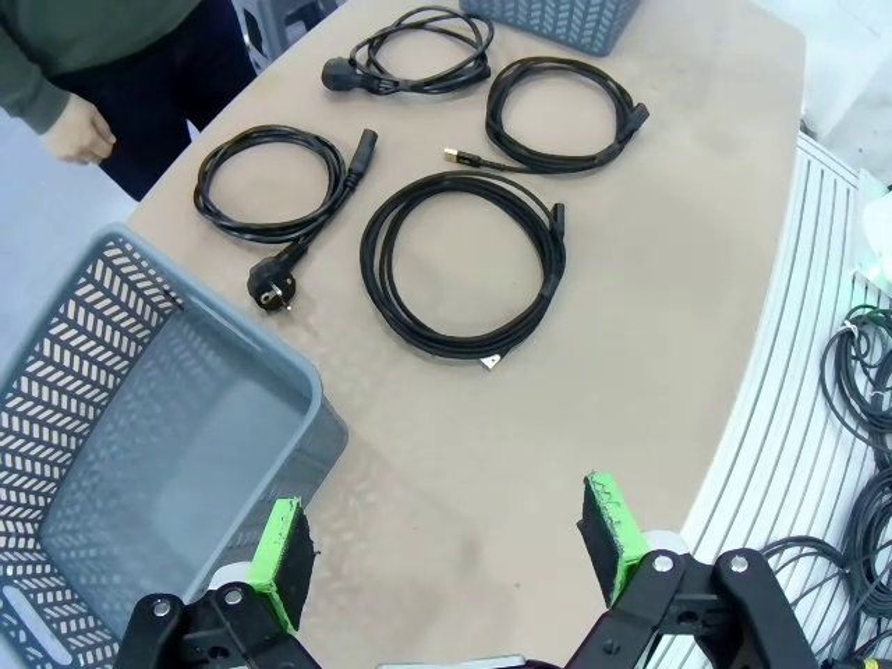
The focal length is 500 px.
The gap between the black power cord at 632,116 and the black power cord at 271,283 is 0.065 meters.
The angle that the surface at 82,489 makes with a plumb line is 89 degrees.
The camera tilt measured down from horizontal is 70 degrees.
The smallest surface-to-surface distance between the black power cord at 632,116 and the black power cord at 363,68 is 0.009 meters.
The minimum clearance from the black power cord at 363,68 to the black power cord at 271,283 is 0.054 meters.
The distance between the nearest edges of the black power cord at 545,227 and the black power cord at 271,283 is 0.032 meters.
